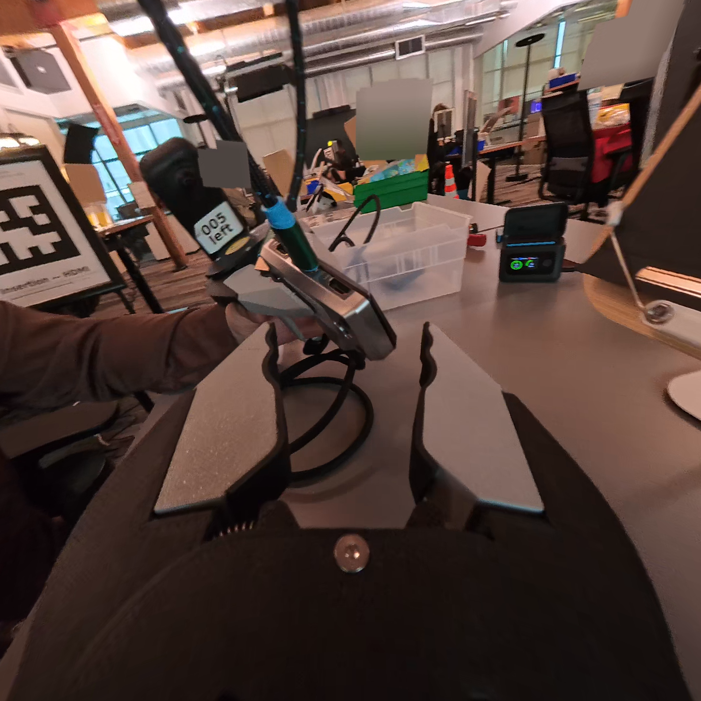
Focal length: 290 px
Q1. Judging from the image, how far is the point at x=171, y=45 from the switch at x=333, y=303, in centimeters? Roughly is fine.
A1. Around 9 centimeters.

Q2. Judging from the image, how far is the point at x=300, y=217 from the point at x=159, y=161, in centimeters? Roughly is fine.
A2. Around 136 centimeters.

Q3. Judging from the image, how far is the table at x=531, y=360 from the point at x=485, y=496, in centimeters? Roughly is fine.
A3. Around 26 centimeters.

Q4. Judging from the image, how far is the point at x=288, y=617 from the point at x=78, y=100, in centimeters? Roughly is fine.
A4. Around 733 centimeters.

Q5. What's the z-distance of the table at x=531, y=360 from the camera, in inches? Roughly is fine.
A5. Maybe 11 inches.

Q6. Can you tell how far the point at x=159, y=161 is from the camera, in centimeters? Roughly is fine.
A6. Somewhere near 21 centimeters.

